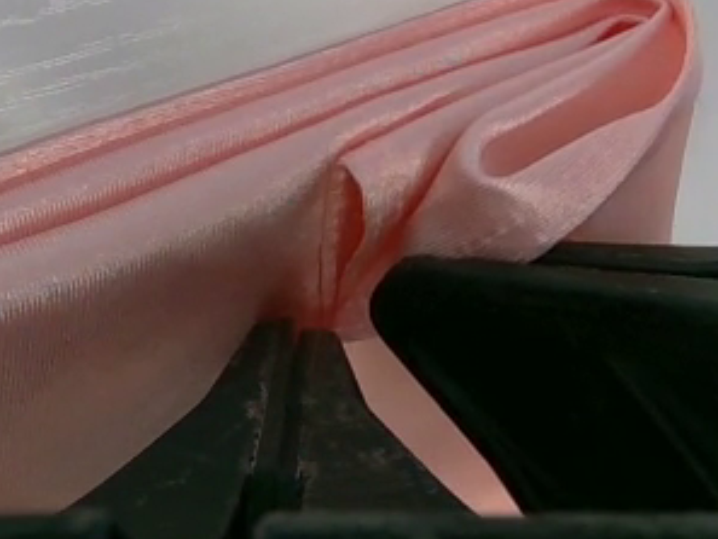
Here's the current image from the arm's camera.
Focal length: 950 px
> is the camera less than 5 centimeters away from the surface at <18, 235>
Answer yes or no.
no
